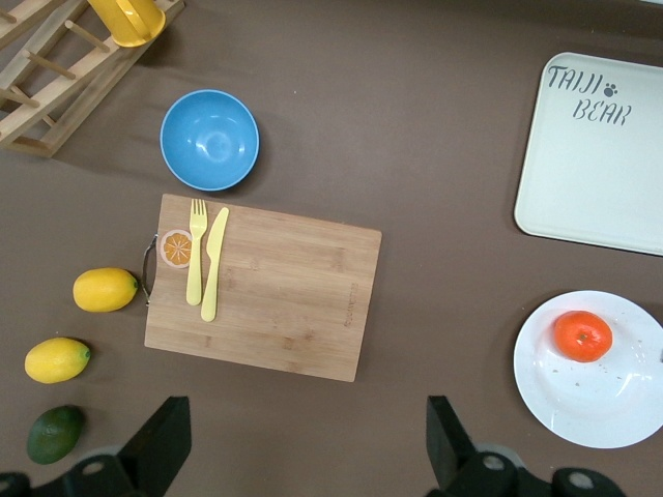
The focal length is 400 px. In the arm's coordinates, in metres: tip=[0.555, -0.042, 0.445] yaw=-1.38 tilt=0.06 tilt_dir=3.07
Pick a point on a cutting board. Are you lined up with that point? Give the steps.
Cutting board: at (295, 273)
Where the gripper would land: (332, 252)
Error right in the image ≈ -0.055 m
Error up in the image ≈ -0.031 m
Image right, in the arm's axes = (cos(yaw), sin(yaw)) = (cos(-1.38), sin(-1.38)) = (0.190, -0.982)
Image up, in the arm's axes = (-sin(yaw), cos(yaw)) = (0.982, 0.190)
Move = error right * image right + error up * image up = -0.055 * (0.190, -0.982) + (-0.031) * (0.982, 0.190) = (-0.041, 0.048) m
New position = tip + move = (0.555, -0.042) + (-0.041, 0.048) = (0.514, 0.006) m
Distance to move = sqrt((-0.041)^2 + 0.048^2) = 0.063 m
Lined up (within 0.02 m)? 0.063 >= 0.02, so no
